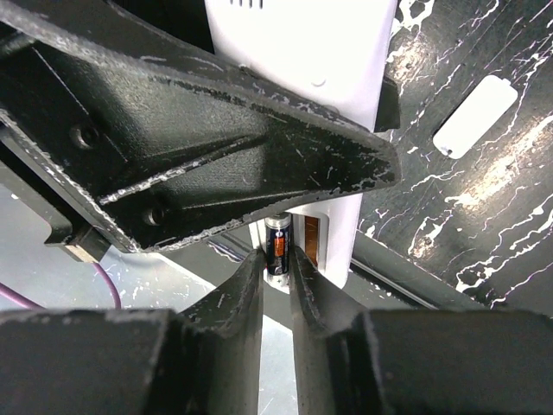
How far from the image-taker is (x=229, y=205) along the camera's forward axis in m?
0.103

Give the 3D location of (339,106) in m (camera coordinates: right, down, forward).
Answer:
(0.015, -0.026, 0.084)

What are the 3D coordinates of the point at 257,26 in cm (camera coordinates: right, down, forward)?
(-0.5, -4.0, 7.3)

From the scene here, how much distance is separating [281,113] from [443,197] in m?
0.255

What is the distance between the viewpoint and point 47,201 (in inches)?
3.76

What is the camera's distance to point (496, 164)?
26.6 cm

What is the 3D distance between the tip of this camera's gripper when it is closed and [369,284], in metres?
0.229

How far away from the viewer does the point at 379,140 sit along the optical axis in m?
0.081

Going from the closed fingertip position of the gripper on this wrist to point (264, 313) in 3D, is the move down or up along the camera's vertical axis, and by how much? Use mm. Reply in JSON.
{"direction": "down", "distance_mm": 103}

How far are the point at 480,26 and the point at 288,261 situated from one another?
8.45 inches

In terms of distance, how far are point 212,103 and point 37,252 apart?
0.506m

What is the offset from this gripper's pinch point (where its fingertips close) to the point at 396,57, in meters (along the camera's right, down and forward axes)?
(0.087, -0.133, 0.098)

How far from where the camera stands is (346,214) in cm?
11.6

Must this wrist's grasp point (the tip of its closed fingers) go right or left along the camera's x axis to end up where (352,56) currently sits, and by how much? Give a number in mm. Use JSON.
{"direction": "right", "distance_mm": 18}

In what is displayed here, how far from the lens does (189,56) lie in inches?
2.92

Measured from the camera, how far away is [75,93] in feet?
0.278

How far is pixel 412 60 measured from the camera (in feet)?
0.807

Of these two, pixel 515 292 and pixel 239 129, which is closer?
pixel 239 129

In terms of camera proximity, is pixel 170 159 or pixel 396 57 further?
pixel 396 57

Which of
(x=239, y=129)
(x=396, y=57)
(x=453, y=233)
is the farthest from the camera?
(x=453, y=233)

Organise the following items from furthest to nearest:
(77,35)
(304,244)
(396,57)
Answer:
(396,57) > (304,244) > (77,35)

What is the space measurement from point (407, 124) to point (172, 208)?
8.63 inches

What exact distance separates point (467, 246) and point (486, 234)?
19mm

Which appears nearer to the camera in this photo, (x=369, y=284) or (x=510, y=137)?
(x=510, y=137)

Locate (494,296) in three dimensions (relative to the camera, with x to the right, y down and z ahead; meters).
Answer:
(0.207, 0.082, 0.323)

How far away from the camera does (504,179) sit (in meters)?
0.270

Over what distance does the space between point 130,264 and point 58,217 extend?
35.7 cm
